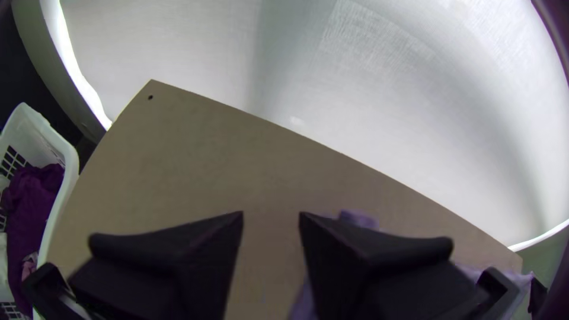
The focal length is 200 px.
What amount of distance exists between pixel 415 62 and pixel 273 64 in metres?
0.158

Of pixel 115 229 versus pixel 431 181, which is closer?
pixel 115 229

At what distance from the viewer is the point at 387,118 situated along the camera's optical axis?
0.223m

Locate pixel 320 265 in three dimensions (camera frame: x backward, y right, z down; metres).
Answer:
(-0.075, 0.021, 0.042)

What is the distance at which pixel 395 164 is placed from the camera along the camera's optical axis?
28.4 cm

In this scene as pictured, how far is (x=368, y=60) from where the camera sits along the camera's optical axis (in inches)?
6.67

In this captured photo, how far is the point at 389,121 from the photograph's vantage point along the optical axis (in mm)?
224

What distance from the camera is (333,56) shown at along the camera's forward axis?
181mm

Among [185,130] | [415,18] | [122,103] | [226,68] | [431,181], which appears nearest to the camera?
[415,18]

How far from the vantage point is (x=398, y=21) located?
120mm

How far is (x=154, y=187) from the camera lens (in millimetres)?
162

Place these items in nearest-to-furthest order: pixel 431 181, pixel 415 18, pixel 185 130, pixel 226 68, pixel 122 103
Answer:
1. pixel 415 18
2. pixel 185 130
3. pixel 226 68
4. pixel 431 181
5. pixel 122 103

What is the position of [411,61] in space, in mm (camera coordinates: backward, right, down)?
(-147, 139, -101)

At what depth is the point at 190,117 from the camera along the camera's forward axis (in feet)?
0.652

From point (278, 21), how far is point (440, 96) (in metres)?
0.193

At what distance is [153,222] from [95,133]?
0.655 metres

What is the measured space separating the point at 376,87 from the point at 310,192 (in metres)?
0.137

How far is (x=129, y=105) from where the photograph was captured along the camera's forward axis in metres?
0.194

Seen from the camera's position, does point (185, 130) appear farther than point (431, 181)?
No

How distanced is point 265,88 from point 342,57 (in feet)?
0.358

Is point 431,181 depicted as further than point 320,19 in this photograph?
Yes

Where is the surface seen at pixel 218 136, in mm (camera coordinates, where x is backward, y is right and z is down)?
(-194, -50, -27)

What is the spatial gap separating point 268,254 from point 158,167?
12.5cm
